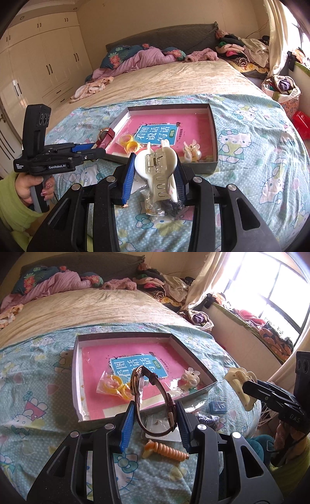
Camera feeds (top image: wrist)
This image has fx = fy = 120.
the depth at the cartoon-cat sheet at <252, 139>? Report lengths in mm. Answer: 229 mm
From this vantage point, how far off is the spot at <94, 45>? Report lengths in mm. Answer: 2057 mm
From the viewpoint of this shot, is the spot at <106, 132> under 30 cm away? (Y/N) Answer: Y
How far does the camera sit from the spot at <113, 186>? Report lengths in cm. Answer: 7.3 cm
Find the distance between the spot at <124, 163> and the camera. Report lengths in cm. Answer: 26.7 cm
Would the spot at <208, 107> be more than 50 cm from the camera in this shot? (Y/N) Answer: N
